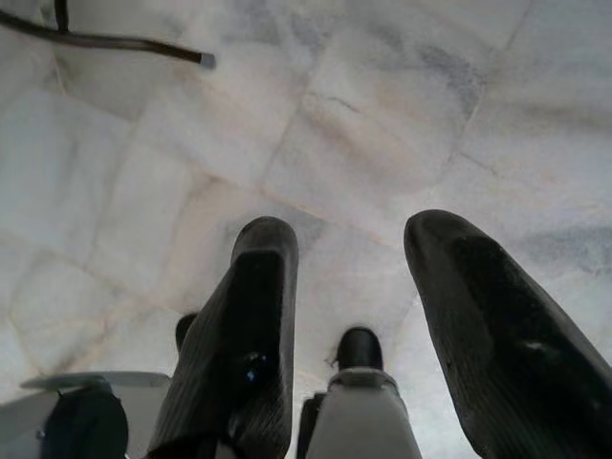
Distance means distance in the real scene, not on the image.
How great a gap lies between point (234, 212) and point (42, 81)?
529 mm

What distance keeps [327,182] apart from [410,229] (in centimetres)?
57.0

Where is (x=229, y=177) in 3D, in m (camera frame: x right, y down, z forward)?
(-0.136, -0.087, 0.689)

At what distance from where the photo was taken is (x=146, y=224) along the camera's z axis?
27.61 inches

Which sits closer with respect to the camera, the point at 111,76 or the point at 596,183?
the point at 596,183

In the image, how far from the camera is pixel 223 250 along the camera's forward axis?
67.6 centimetres

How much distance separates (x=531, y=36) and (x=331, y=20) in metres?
0.344

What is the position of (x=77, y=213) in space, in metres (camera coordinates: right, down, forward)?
(-0.430, -0.024, 0.727)

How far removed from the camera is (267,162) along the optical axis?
0.683 meters

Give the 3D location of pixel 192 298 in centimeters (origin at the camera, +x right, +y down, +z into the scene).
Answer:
(-19.7, 12.7, 67.4)

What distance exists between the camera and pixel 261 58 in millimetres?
706

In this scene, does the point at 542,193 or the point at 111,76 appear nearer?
the point at 542,193

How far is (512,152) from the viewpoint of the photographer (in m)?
0.633

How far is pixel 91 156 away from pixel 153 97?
0.167 m

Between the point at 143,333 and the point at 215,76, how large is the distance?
485mm

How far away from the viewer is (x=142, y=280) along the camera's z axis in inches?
27.20

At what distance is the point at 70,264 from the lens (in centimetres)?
71.6

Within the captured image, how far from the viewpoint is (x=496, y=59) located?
0.651 m

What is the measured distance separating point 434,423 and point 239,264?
0.641m

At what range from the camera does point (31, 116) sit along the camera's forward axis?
0.796 meters

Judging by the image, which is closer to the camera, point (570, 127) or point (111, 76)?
point (570, 127)
